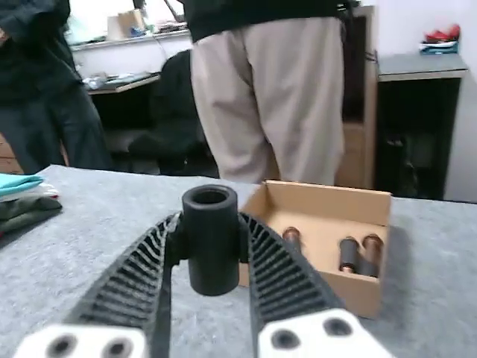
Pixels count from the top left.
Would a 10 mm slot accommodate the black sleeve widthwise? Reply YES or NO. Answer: NO
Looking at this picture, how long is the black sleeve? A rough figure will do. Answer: Roughly 44 mm.
